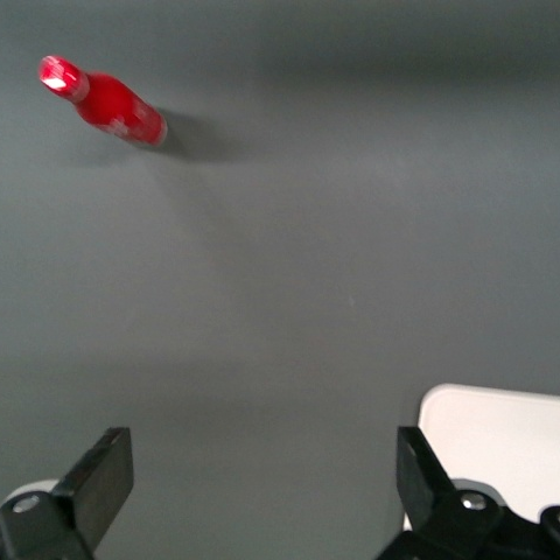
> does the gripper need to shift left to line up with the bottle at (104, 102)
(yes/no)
yes
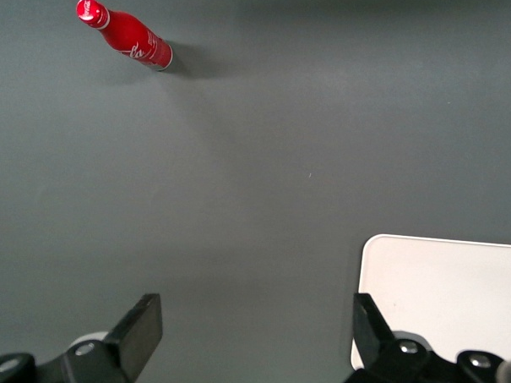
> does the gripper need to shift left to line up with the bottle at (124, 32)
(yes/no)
yes
